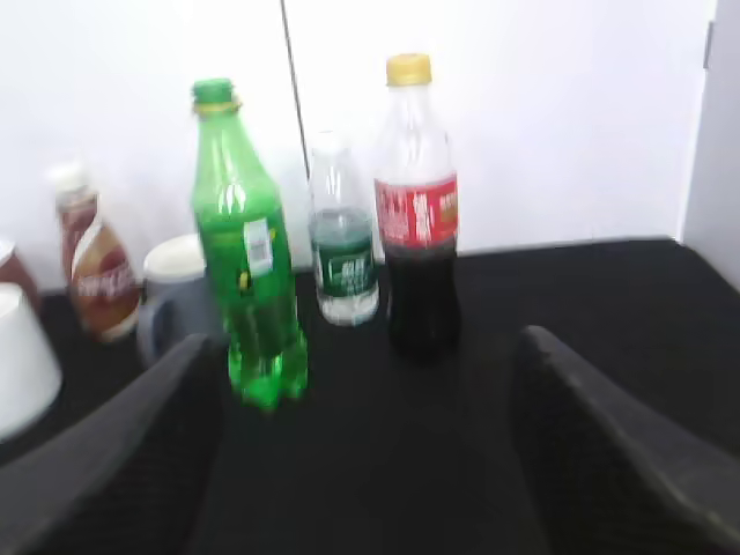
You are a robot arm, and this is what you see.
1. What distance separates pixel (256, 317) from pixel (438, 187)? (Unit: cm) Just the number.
15.4
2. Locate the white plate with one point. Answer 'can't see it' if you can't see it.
can't see it
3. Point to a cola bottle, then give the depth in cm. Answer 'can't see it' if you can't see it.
(420, 219), 39.7 cm
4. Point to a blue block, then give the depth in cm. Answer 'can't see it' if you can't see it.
can't see it
